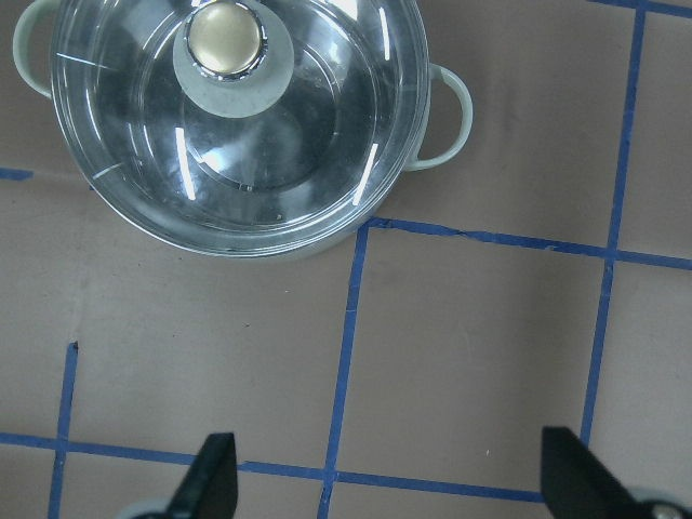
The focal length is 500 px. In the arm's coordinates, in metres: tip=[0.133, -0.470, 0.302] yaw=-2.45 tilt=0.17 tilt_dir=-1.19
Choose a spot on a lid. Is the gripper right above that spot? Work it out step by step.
Lid: at (245, 129)
Spot straight below the gripper: (346, 337)
Offset right in the picture ≈ -0.082 m
Offset up in the picture ≈ 0.180 m
Picture right, in the arm's axes = (cos(yaw), sin(yaw)) = (cos(-2.45), sin(-2.45)) = (-0.770, -0.638)
Picture up, in the arm's axes = (-sin(yaw), cos(yaw)) = (0.638, -0.770)
Move = offset right × picture right + offset up × picture up = -0.082 × (-0.770, -0.638) + 0.180 × (0.638, -0.770) = (0.178, -0.086) m
New position = tip + move = (0.133, -0.470) + (0.178, -0.086) = (0.311, -0.556) m
Length of the move = √(0.178² + (-0.086)²) = 0.198 m
Lined up (within 0.02 m)? 0.198 ≥ 0.02, so no
